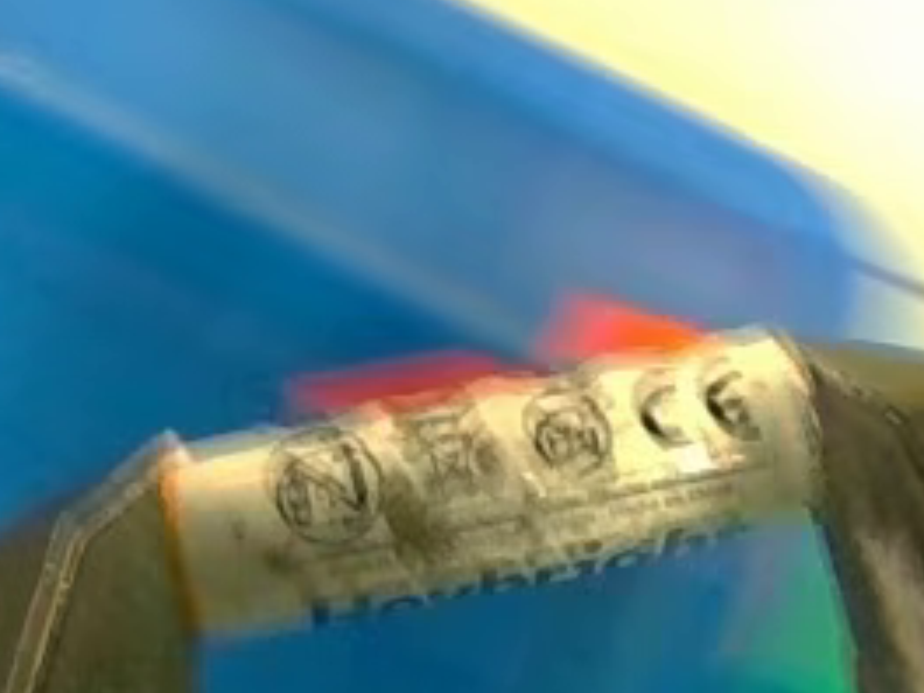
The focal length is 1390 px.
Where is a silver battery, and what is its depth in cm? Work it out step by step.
Pixel: (470, 488)
Edge pixels: (476, 385), (512, 578)
Size in pixels = sqrt((512 - 476)^2 + (578 - 385)^2) = 196 px
Real size ≈ 1.4 cm
Depth = focal length * real size / size in pixels = 1390 * 1.4 / 196 = 9.9 cm
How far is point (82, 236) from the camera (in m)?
0.215
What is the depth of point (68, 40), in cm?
21.8
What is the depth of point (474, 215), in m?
0.211
